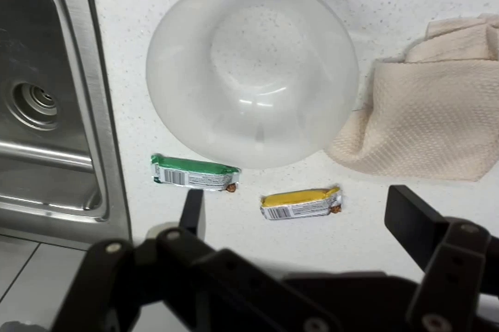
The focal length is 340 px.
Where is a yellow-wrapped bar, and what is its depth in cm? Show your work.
Pixel: (300, 204)
Edge pixels: (260, 210), (341, 199)
Apparent size = √((341 - 260)² + (210 - 199)²) = 82 px
Actual size ≈ 12.1 cm
Distance from the camera = focal length · actual size / apparent size = 340 · 12.1 / 82 = 50.2 cm
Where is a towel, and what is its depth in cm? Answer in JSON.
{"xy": [447, 119], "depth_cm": 39.8}
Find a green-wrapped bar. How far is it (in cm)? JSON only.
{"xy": [197, 173], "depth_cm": 50.0}
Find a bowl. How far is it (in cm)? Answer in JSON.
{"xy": [256, 133], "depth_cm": 42.3}
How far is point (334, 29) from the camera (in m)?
0.30
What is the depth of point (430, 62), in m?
0.36
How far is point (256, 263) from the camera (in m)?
0.65
